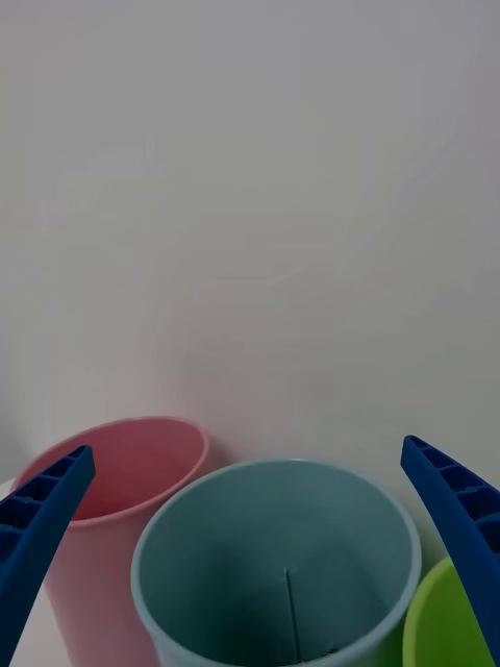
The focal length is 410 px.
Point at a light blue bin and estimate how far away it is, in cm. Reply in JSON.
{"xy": [275, 553], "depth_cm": 32.7}
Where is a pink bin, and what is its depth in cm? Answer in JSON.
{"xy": [116, 490], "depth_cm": 43.6}
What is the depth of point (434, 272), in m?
0.238
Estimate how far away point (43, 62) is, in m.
0.421
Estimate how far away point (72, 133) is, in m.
0.421
